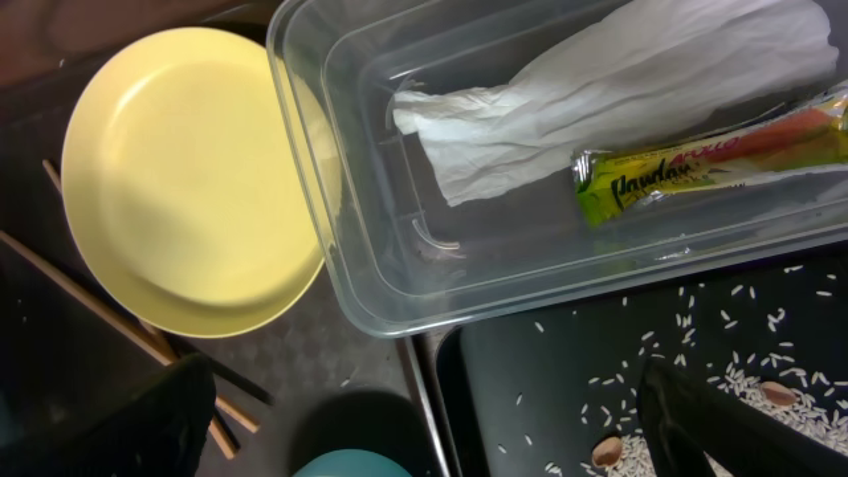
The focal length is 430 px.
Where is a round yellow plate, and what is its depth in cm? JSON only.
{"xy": [187, 210], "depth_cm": 28.0}
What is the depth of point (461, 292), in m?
0.249
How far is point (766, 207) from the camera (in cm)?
22.4
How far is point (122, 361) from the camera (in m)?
0.300
